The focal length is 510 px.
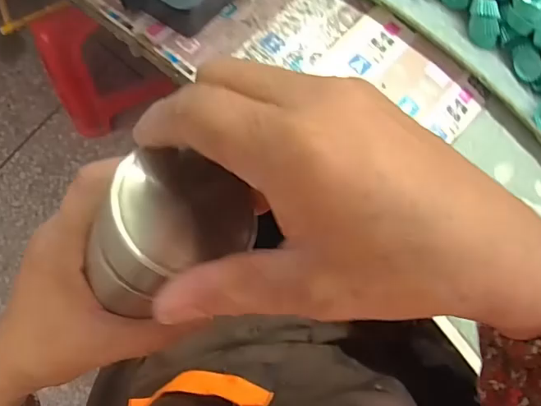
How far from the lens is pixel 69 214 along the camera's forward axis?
233 mm

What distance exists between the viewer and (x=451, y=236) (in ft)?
0.498

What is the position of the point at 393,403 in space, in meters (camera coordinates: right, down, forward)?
(0.127, 0.185, 0.456)

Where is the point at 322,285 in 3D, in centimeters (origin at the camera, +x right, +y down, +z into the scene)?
(1.7, 2.6, 16.4)

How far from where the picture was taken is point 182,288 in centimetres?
18.4

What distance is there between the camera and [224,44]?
47.2cm

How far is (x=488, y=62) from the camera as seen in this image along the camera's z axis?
1.590 ft

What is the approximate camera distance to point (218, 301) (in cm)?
17.9

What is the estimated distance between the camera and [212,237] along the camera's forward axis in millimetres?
210

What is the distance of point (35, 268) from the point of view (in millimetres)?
237

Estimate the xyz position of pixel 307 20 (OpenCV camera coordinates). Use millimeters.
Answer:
(44, -182, 484)

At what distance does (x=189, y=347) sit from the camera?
0.448 metres
